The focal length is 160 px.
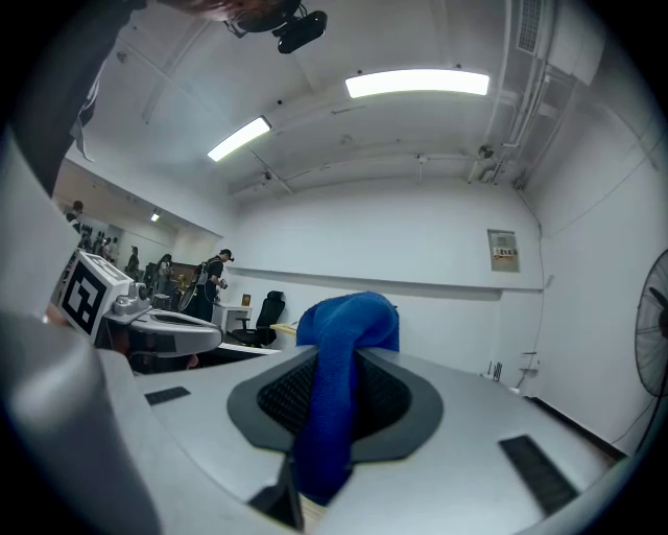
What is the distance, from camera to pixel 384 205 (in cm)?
213.3

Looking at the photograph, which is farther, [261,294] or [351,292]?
[261,294]

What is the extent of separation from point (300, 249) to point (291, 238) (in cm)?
28.8

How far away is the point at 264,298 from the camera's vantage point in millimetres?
2702

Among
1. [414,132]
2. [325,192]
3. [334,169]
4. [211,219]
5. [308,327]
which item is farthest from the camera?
[211,219]

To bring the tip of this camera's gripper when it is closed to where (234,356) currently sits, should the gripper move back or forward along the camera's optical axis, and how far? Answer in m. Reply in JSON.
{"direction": "forward", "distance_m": 0.212}

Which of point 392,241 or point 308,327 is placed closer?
point 308,327

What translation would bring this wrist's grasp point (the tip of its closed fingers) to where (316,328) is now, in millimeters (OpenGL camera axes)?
(-7, 10, -2)

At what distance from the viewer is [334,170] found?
227.5cm

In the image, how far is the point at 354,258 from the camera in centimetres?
214.1

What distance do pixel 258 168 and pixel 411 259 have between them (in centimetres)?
317.9

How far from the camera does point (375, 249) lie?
6.751ft

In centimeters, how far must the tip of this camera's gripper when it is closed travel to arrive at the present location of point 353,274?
201.3

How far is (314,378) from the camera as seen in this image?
87 millimetres

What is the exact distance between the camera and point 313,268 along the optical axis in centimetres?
235.6

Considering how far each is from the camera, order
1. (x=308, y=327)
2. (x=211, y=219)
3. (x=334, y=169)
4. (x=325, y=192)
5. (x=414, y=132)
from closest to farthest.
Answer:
(x=308, y=327)
(x=414, y=132)
(x=334, y=169)
(x=325, y=192)
(x=211, y=219)

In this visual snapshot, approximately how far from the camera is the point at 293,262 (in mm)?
2511

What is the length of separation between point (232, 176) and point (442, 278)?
4319 millimetres

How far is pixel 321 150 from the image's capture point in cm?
211.0

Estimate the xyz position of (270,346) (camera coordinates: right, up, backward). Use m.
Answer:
(-1.119, -1.313, -2.397)

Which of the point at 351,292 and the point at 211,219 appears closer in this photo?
the point at 351,292

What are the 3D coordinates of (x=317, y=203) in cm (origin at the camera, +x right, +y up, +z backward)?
(-32.9, 112.7, -258.2)

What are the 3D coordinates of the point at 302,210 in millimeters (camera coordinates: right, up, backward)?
(-621, 1040, -2682)

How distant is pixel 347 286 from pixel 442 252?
4.339 feet

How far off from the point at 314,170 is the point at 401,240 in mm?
1748

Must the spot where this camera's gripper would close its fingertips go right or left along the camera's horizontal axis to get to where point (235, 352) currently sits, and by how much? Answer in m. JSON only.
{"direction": "left", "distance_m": 0.241}

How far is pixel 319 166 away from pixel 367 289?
202.4 centimetres
